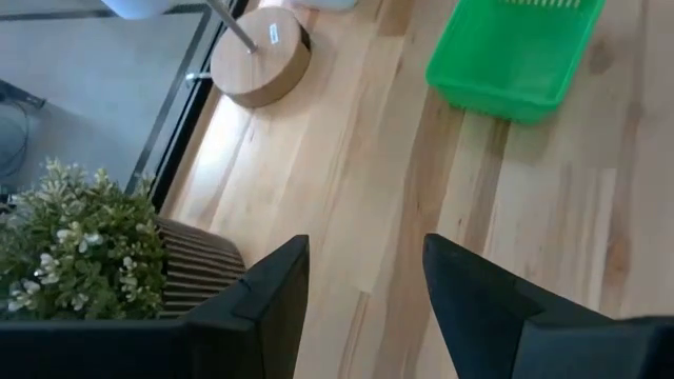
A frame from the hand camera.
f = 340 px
* **nearer item, the surface at <171, 281> vs the surface at <385, 121>:** The surface at <171, 281>
* **lens-to-surface at <492, 265> distance:** 8 cm
* **straight-line distance the surface at <96, 298> to the surface at <512, 131>:** 37 cm
* **farther from viewpoint the surface at <96, 298> vs the surface at <435, 186>:** The surface at <435, 186>
